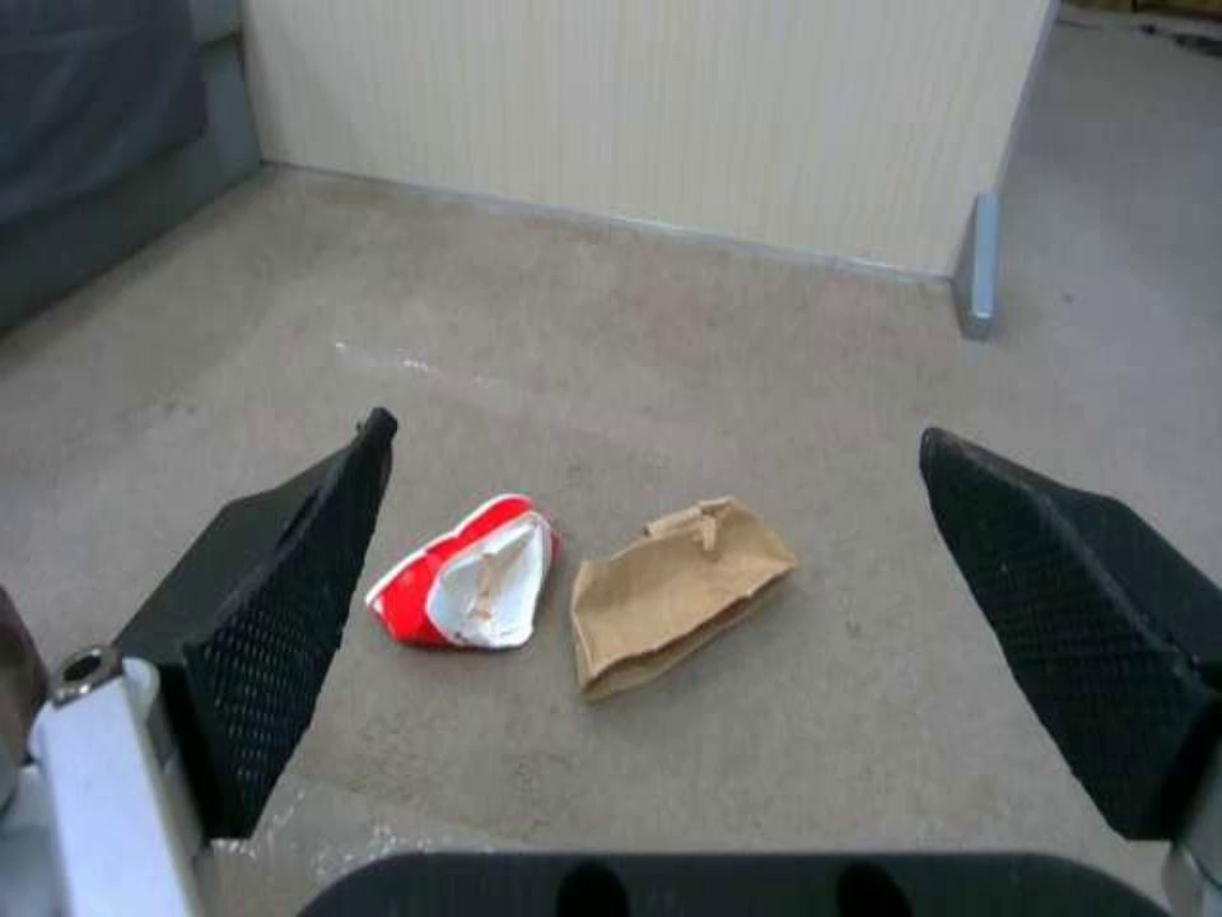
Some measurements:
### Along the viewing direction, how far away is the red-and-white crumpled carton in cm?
49.8

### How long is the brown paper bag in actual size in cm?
19.2

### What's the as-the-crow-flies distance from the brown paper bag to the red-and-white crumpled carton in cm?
16.4

